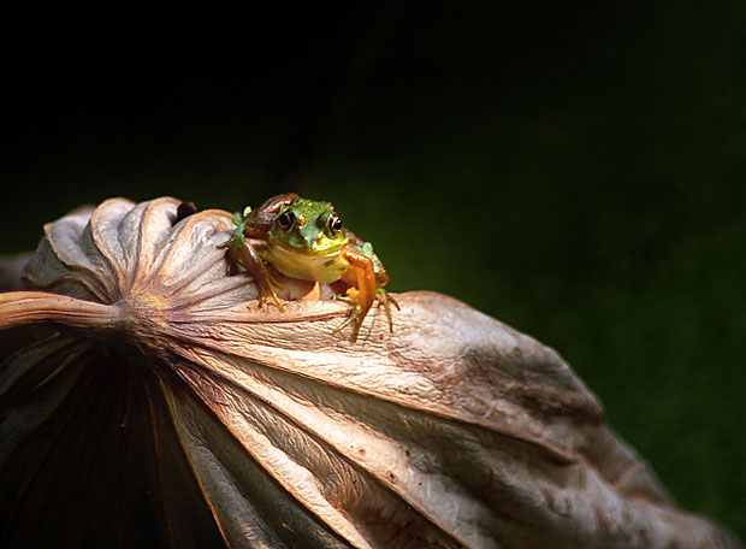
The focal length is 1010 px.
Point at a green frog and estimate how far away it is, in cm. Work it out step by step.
Pixel: (309, 253)
Opposite edges: (237, 217), (397, 305)
Span in pixels = √((397 − 237)² + (305 − 217)²) = 183 px
Actual span ≈ 4.2 cm
Depth = focal length × actual span / span in pixels = 1010 × 4.2 / 183 = 23.2 cm
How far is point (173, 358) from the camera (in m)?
0.219
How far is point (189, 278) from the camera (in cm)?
23.0
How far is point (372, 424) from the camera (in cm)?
23.6
